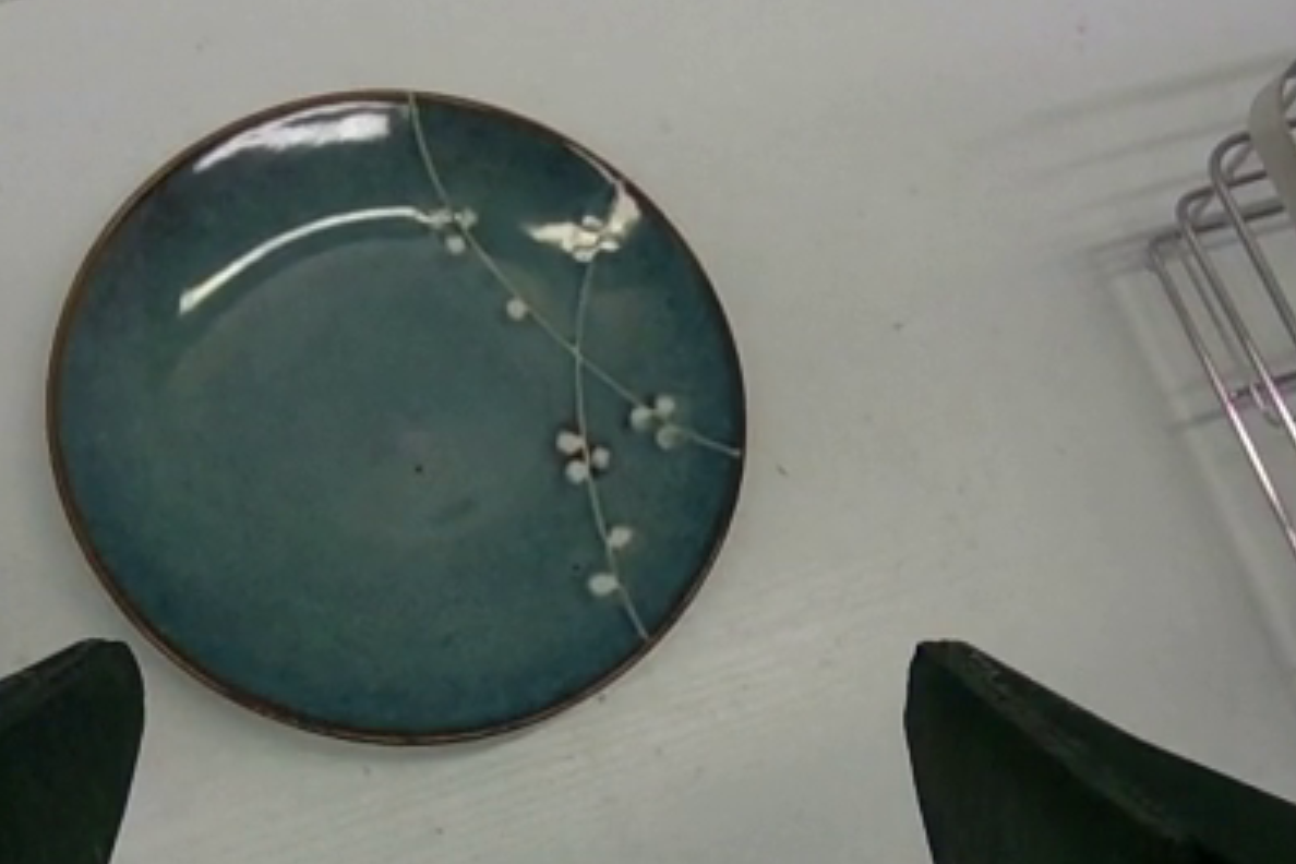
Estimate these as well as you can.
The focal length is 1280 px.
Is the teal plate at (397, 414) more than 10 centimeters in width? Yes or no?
Yes
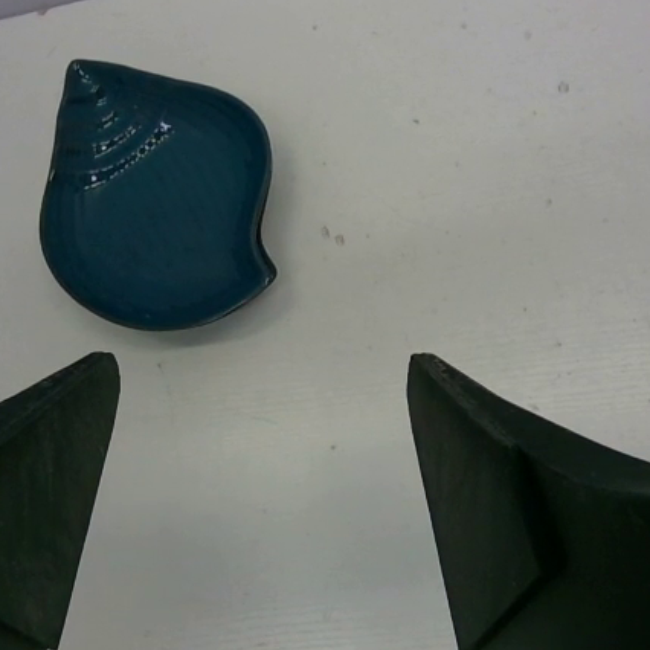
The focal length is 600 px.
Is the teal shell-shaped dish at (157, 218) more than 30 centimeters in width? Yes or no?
No
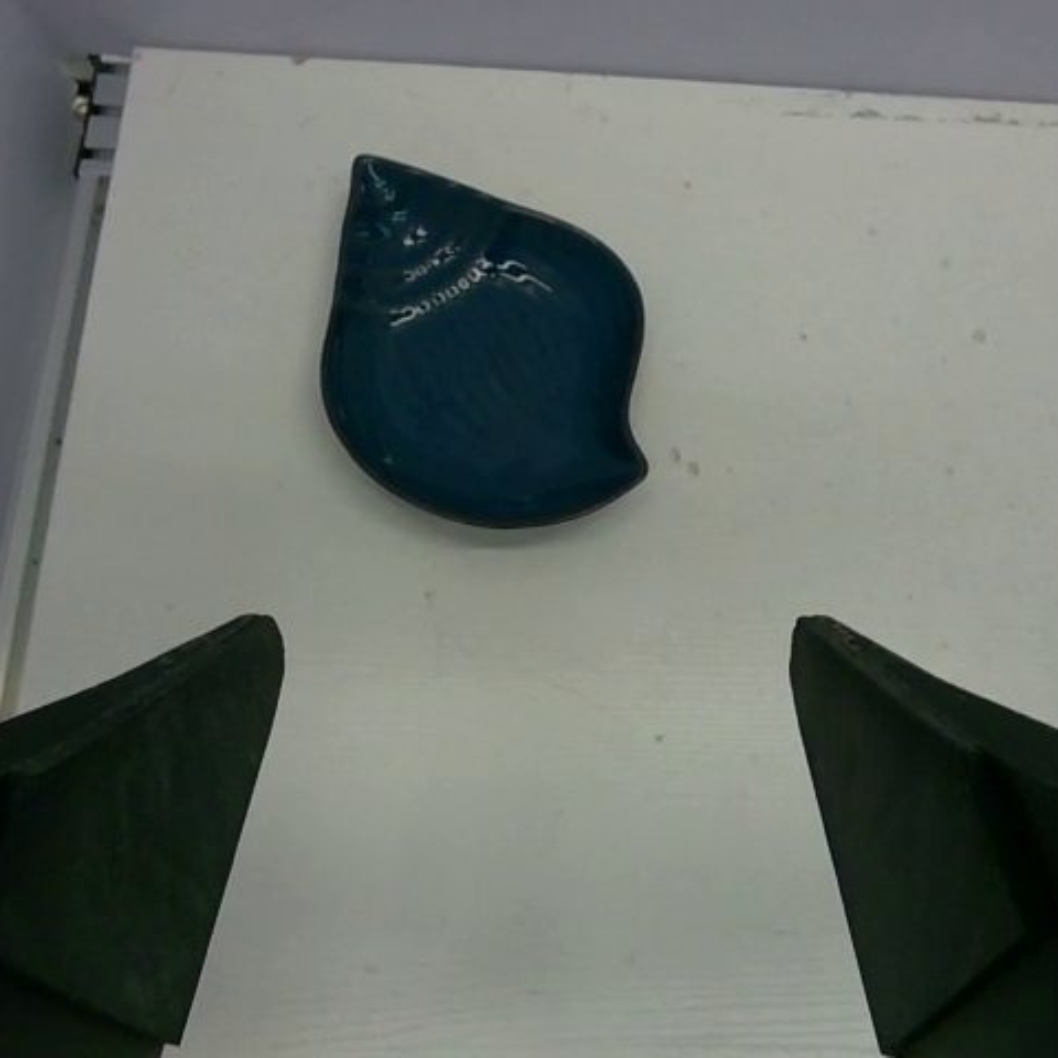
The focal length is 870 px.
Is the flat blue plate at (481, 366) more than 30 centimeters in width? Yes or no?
No
